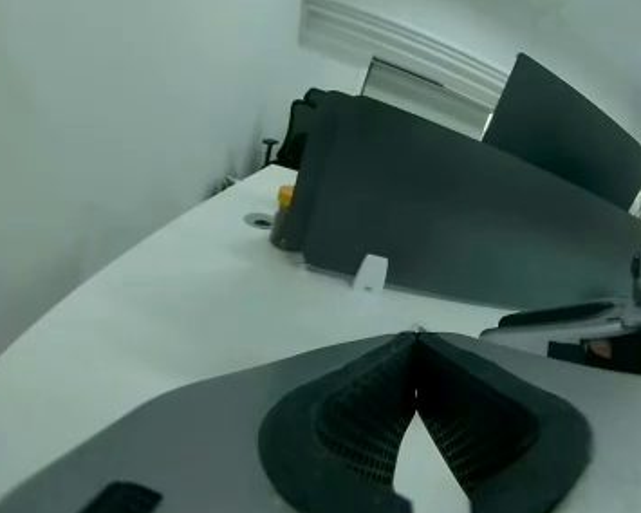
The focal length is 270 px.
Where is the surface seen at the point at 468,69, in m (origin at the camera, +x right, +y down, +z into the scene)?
(1.483, -2.001, 2.154)

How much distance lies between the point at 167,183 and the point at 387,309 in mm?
1537

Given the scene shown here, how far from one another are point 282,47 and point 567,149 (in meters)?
2.721

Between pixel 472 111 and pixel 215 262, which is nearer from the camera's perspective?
pixel 215 262

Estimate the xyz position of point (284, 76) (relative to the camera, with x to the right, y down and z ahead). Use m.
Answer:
(-0.495, -1.869, 2.606)

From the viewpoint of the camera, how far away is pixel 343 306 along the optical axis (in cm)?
36.1

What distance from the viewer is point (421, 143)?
297 millimetres

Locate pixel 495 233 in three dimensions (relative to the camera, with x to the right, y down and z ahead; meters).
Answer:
(0.253, -0.025, 0.343)

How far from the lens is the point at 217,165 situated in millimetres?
2009

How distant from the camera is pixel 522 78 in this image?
0.337 metres

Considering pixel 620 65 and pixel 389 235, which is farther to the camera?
pixel 620 65

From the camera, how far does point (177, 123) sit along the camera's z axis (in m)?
1.368

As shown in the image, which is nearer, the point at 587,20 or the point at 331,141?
the point at 331,141

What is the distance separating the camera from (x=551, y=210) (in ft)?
1.026

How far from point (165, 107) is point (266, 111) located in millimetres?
1526

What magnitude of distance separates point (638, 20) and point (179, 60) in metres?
4.228

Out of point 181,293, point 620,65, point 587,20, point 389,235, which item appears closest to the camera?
point 181,293

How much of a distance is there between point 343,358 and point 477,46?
11.355ft

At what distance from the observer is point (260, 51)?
1.867 metres

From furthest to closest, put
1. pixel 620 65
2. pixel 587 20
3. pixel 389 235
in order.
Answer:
pixel 620 65 → pixel 587 20 → pixel 389 235

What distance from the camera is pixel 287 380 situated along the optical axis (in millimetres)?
85

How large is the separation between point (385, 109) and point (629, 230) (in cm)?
53.6

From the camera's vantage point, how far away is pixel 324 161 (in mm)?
335
